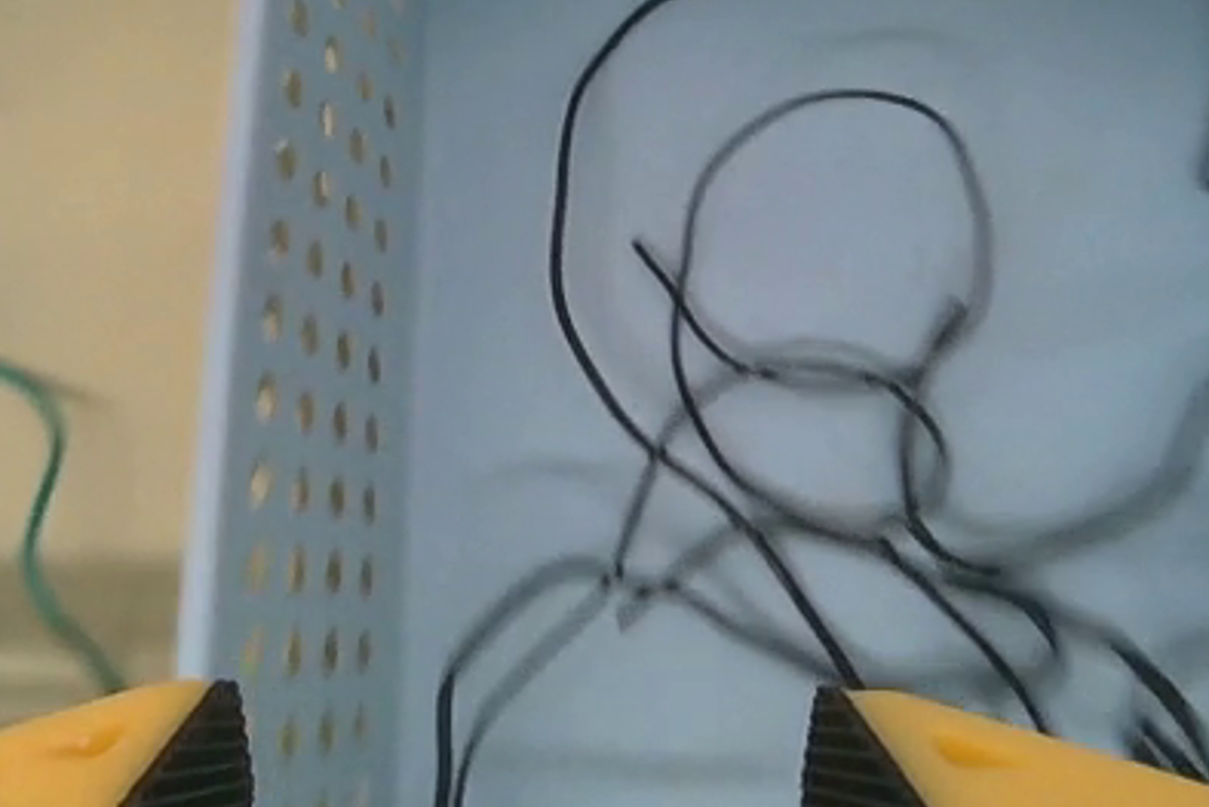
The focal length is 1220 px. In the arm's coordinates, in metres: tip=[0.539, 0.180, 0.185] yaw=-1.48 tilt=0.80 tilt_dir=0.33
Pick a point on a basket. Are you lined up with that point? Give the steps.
Basket: pixel (323, 305)
Going straight down, the gripper lands at: (724, 703)
Offset right in the picture ≈ -0.071 m
Offset up in the picture ≈ 0.076 m
Picture right, in the arm's axes = (cos(yaw), sin(yaw)) = (cos(-1.48), sin(-1.48)) = (0.091, -0.996)
Picture up, in the arm's axes = (-sin(yaw), cos(yaw)) = (0.996, 0.091)
Move = offset right × picture right + offset up × picture up = -0.071 × (0.091, -0.996) + 0.076 × (0.996, 0.091) = (0.069, 0.078) m
New position = tip + move = (0.539, 0.180) + (0.069, 0.078) = (0.608, 0.258) m
Length of the move = √(0.069² + 0.078²) = 0.104 m
Lined up (within 0.02 m)? 0.104 ≥ 0.02, so no
